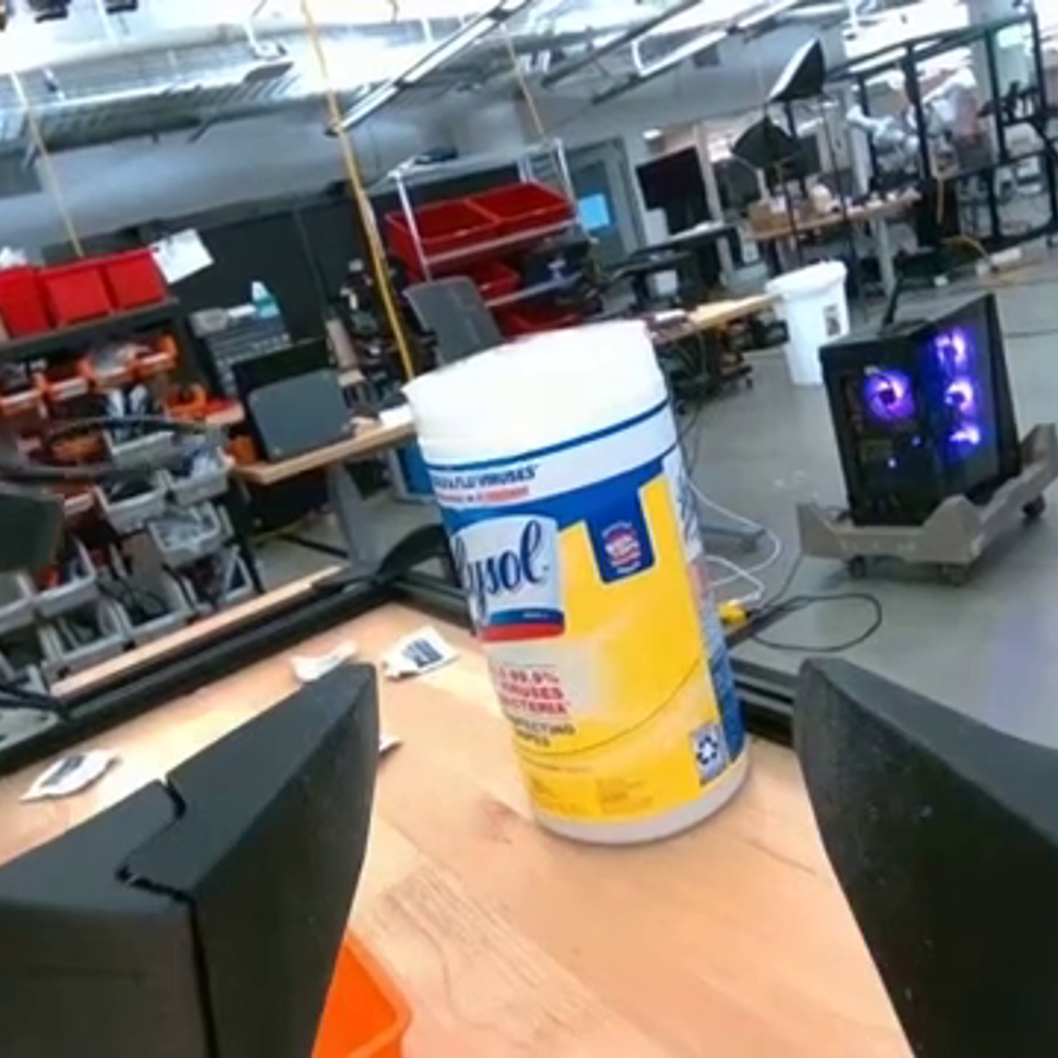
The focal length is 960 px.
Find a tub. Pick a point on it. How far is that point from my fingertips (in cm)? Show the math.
Where the fingertips would meet: pixel (585, 695), depth ≈ 10.9 cm
Tub: pixel (583, 592), depth ≈ 37.8 cm
Ahead = object depth - fingertip depth = 37.8 - 10.9 = 26.9 cm
Right of the fingertips ≈ 2.5 cm
Down from the fingertips ≈ 0.5 cm
Total distance = √(ahead² + right² + down²) = √(26.9² + 2.5² + 0.5²) = 27.0 cm
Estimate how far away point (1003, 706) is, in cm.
182.7
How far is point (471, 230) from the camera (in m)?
3.867
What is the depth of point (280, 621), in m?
0.807
